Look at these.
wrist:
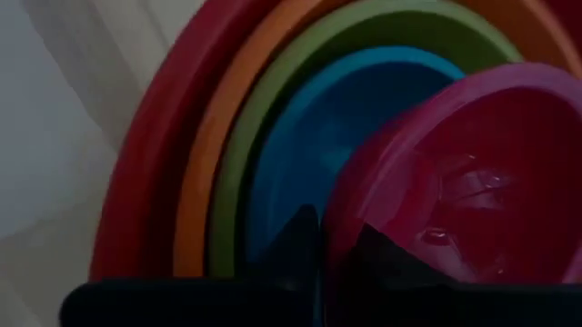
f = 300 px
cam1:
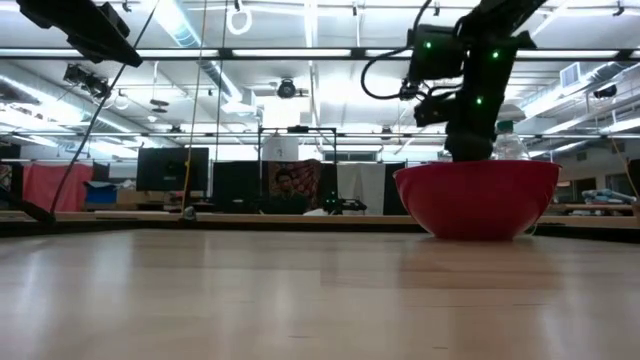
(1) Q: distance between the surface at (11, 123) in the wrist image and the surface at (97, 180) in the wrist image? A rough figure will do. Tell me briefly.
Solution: About 4 cm, straight-line.
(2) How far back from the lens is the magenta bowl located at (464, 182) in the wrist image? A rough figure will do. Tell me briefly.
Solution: It's 14 cm away.
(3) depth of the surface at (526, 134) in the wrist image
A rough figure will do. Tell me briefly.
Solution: Close to 12 cm.
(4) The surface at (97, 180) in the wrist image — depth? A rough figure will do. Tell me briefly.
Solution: The depth is 15 cm.
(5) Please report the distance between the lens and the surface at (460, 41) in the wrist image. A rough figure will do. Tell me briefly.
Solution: Its depth is about 13 cm.
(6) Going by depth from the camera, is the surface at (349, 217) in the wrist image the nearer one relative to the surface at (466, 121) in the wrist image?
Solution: yes
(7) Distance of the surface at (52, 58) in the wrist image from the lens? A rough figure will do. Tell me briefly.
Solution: Around 14 cm.
